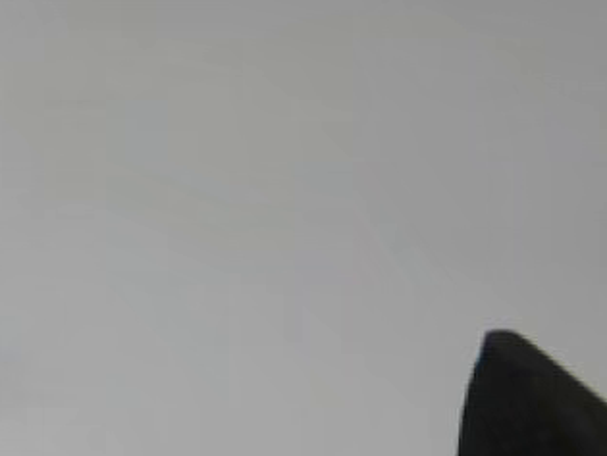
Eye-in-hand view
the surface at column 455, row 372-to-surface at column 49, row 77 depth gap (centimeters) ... 7.3
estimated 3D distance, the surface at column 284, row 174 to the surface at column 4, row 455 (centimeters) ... 16.5
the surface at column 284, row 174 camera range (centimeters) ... 40.9
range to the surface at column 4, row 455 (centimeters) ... 31.9
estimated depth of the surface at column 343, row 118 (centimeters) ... 43.2
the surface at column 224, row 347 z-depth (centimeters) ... 35.3
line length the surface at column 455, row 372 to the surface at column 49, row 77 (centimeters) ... 22.6
